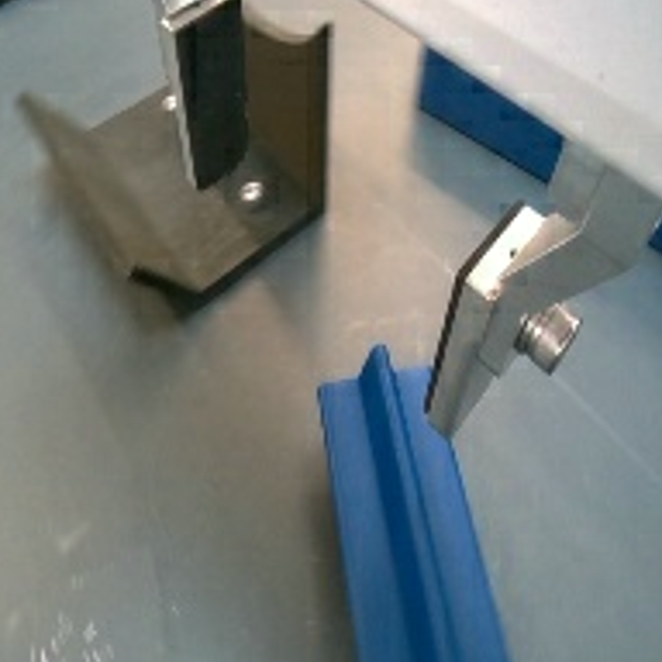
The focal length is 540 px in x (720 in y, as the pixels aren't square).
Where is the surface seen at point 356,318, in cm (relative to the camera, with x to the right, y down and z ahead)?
(1.1, -0.4, 24.7)

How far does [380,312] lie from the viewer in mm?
250

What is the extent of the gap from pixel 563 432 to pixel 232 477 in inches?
5.27

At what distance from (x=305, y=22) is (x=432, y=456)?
0.27 metres

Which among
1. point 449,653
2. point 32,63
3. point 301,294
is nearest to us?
point 449,653

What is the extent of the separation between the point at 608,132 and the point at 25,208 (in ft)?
0.94

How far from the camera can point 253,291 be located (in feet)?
0.83

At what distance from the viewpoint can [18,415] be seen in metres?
0.22

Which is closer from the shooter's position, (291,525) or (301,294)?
(291,525)

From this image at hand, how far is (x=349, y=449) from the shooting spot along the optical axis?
7.23 inches

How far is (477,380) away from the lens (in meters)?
0.13

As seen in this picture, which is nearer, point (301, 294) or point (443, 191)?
point (301, 294)

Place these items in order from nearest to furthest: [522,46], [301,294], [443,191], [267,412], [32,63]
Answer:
[522,46]
[267,412]
[301,294]
[443,191]
[32,63]

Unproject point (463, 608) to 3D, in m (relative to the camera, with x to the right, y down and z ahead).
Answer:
(0.039, 0.062, 0.158)

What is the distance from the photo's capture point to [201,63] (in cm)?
14.1

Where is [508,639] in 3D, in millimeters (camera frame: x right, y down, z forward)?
(60, 79, 182)

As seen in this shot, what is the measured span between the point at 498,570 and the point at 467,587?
3.8 cm

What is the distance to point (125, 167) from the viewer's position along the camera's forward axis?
0.931 ft

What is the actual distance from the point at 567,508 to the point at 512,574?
0.103 feet

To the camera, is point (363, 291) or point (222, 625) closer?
point (222, 625)

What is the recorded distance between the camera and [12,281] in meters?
0.25

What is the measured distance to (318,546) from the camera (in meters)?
0.20

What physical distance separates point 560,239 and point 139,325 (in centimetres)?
19.2
